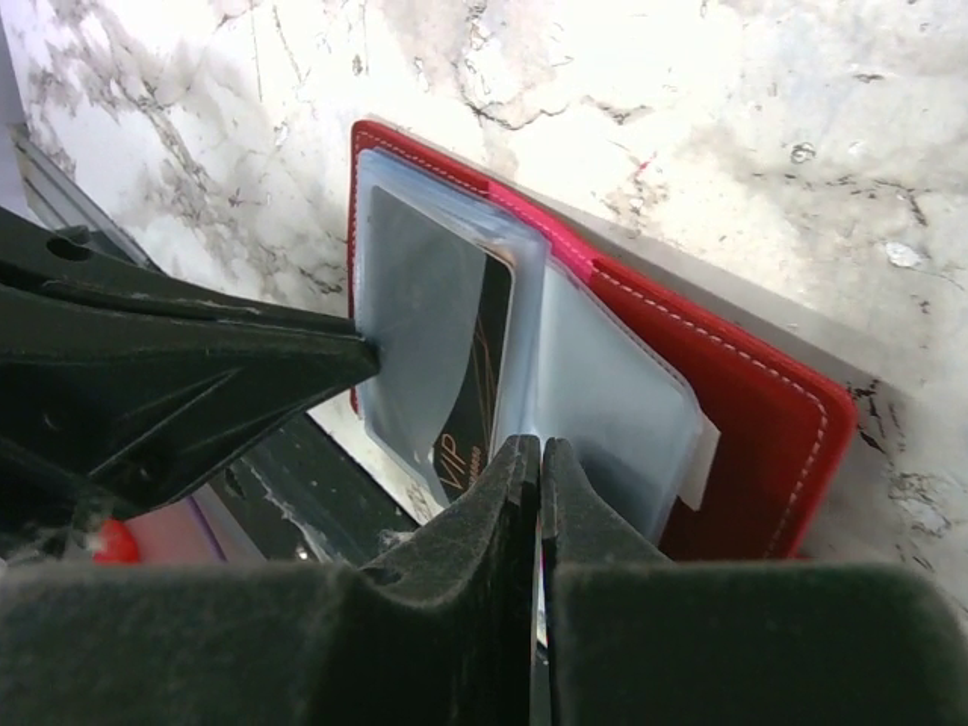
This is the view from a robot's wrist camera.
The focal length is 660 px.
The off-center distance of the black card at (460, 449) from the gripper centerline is 2 centimeters to the left.
